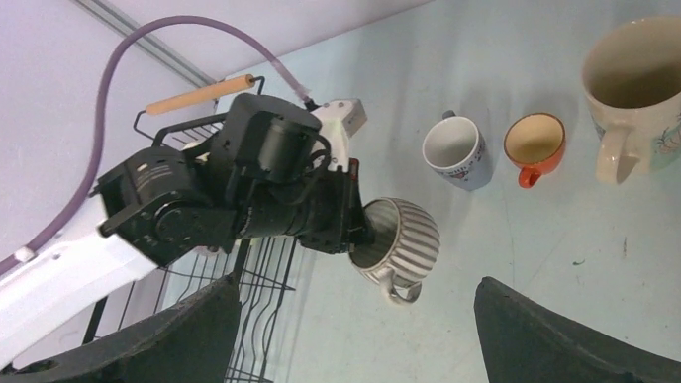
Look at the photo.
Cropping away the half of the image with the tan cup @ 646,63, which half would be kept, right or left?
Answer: Left.
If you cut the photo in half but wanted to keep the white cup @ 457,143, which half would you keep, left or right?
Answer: Right.
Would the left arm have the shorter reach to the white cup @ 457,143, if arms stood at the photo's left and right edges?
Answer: No.
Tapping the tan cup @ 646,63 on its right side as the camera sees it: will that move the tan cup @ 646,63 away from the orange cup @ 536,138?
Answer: No.
